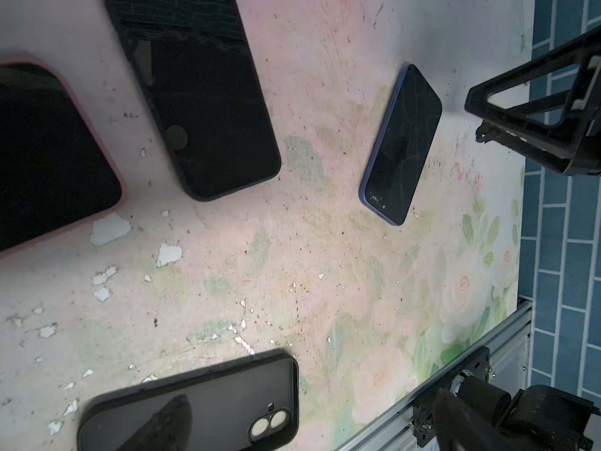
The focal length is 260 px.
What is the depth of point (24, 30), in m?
0.130
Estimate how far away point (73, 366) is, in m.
0.154
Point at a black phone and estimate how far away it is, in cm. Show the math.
Location: (184, 42)
Opposite edges: (147, 102), (253, 64)
Size in pixels = √((253 − 147)² + (102 − 64)²) = 113 px
True size ≈ 7.5 cm
Depth = focal length × true size / size in pixels = 260 × 7.5 / 113 = 17.3 cm
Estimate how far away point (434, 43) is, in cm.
30.2
